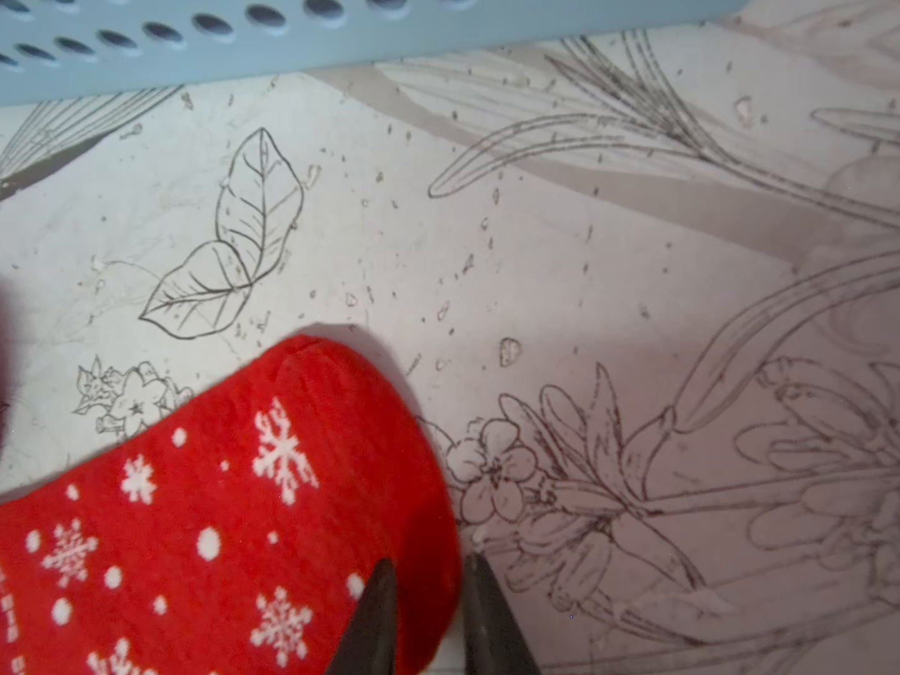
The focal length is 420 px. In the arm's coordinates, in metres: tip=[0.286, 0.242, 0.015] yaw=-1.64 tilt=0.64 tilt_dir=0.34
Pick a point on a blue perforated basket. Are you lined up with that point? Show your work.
Blue perforated basket: pixel (227, 24)
Where the gripper would land if it went straight down: (433, 580)
Error right in the image ≈ -0.048 m
Error up in the image ≈ 0.124 m
Image right, in the arm's axes = (cos(yaw), sin(yaw)) = (cos(-1.64), sin(-1.64)) = (-0.069, -0.998)
Image up, in the arm's axes = (-sin(yaw), cos(yaw)) = (0.998, -0.069)
Move = error right * image right + error up * image up = -0.048 * (-0.069, -0.998) + 0.124 * (0.998, -0.069) = (0.127, 0.039) m
New position = tip + move = (0.286, 0.242) + (0.127, 0.039) = (0.413, 0.281) m
Length of the move = sqrt(0.127^2 + 0.039^2) = 0.133 m
Lined up (within 0.02 m)? 0.133 >= 0.02, so no
